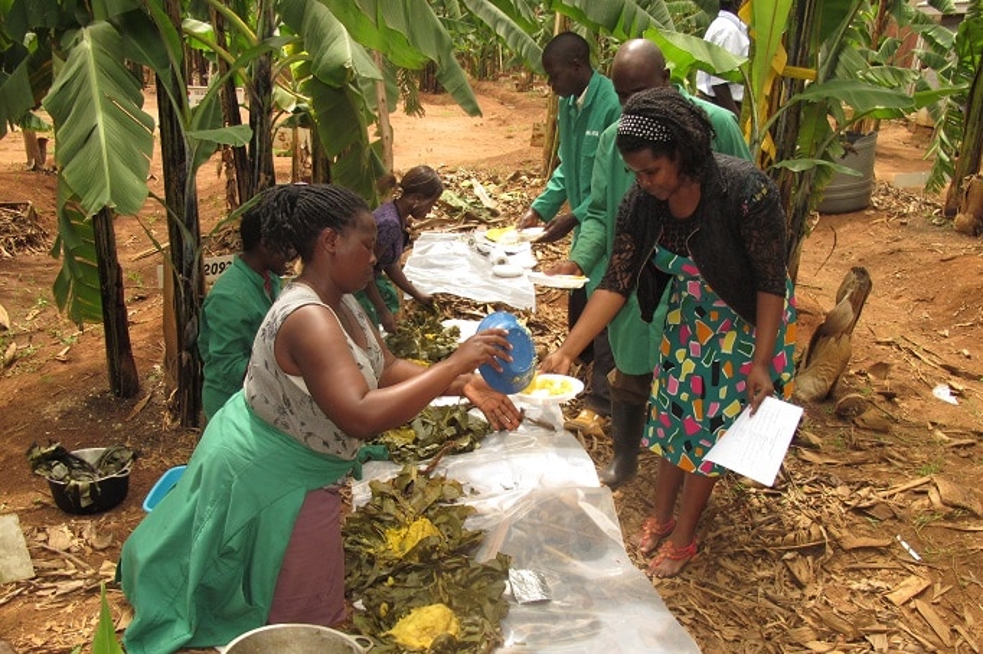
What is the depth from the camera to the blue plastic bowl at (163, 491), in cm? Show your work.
Opposite edges: (185, 465), (144, 511)
Actual span across the view ≈ 26.7 cm
Apparent span = √((185 - 144)² + (511 - 465)²) = 62 px
Focal length ≈ 790 px
Distance = focal length · actual span / apparent span = 790 · 26.7 / 62 = 340.2 cm
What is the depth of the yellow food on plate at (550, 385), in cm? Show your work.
Opposite edges: (526, 387), (572, 386)
Actual span across the view ≈ 19.6 cm
Apparent span = √((572 - 526)² + (387 - 386)²) = 46 px
Distance = focal length · actual span / apparent span = 790 · 19.6 / 46 = 336.6 cm
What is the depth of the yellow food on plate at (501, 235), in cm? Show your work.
Opposite edges: (484, 236), (518, 234)
Actual span across the view ≈ 25.4 cm
Apparent span = √((518 - 484)² + (236 - 234)²) = 34 px
Distance = focal length · actual span / apparent span = 790 · 25.4 / 34 = 590.2 cm
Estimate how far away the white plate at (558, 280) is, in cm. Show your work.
Opposite edges: (527, 277), (587, 282)
Actual span across the view ≈ 30.3 cm
Apparent span = √((587 - 527)² + (282 - 277)²) = 60 px
Distance = focal length · actual span / apparent span = 790 · 30.3 / 60 = 398.9 cm
